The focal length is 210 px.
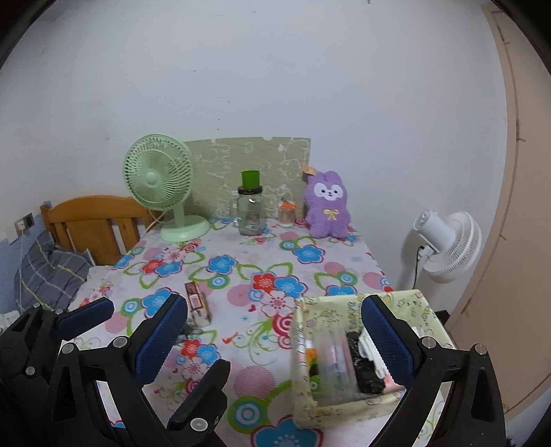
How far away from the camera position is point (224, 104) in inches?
23.67

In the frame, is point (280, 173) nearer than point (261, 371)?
No

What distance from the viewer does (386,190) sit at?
2.313ft

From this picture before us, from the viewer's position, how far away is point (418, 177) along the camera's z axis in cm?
67.7

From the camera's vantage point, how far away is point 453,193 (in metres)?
0.686

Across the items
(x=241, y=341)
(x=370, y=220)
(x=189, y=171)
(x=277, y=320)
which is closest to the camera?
(x=241, y=341)

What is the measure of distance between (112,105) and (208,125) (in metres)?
0.449

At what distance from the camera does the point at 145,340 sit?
0.063 metres

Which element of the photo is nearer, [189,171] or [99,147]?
[189,171]

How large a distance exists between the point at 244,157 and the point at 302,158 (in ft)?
0.615

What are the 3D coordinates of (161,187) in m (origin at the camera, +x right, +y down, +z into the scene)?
(-0.287, -0.095, 0.484)

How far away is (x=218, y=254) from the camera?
1.750 feet

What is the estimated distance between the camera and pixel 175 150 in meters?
0.460

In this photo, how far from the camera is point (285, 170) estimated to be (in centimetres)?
69.1

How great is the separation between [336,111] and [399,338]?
692 millimetres

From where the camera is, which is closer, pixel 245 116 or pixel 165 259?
pixel 165 259

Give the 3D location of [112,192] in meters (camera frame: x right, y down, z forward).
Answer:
(-0.685, -0.144, 0.706)

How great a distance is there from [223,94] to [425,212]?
785 millimetres

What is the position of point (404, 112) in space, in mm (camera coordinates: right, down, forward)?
(456, -401, 583)

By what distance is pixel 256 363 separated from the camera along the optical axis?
0.261m

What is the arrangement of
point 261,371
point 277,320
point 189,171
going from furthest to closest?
point 189,171
point 277,320
point 261,371

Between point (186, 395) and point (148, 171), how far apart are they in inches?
19.14

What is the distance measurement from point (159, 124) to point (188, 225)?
38.3 centimetres
